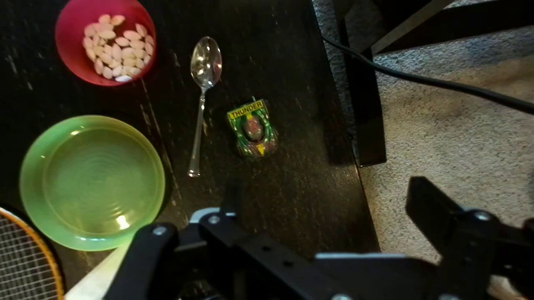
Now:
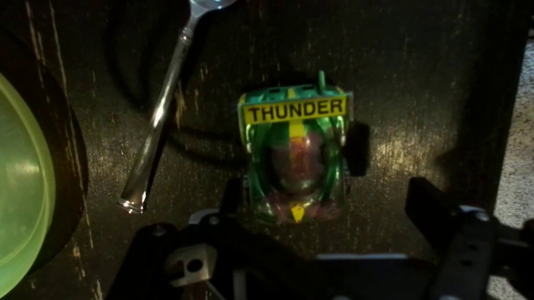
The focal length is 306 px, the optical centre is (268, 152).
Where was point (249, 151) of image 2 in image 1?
[236, 129]
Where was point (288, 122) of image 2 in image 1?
[245, 114]
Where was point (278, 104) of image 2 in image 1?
[240, 109]
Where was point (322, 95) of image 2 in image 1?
[254, 102]
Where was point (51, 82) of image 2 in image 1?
[153, 131]
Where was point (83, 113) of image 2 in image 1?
[167, 140]
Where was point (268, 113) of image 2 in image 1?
[237, 113]
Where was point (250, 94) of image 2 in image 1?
[230, 110]
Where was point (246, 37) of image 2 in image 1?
[224, 93]
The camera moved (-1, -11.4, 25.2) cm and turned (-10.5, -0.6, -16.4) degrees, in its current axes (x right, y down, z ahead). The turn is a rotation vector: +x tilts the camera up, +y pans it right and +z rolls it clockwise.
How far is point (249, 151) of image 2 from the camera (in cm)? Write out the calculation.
Same point in image 1: (236, 129)
Lens distortion: small
With the camera's turn undone = (236, 129) rotated by (10.5, 0.6, 16.4) degrees = (254, 64)
Shift in y = 64 - 151 = -87 px
Pixels from centre = 64 - 152 = -88 px
Depth = (focal length * move down - pixels from centre * move ahead) / shift = (306 * (-11.4) - (-88) * 25.2) / (-87) = (-3488.4 - (-2217.6)) / (-87) = -1270.8 / (-87) = 14.6 cm
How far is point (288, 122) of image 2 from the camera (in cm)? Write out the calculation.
Same point in image 1: (245, 114)
Lens distortion: small
With the camera's turn undone = (245, 114) rotated by (10.5, 0.6, 16.4) degrees = (268, 51)
Shift in y = 51 - 122 = -71 px
Pixels from centre = 51 - 152 = -101 px
Depth = (focal length * move down - pixels from centre * move ahead) / shift = (306 * (-11.4) - (-101) * 25.2) / (-71) = (-3488.4 - (-2545.2)) / (-71) = -943.2 / (-71) = 13.3 cm
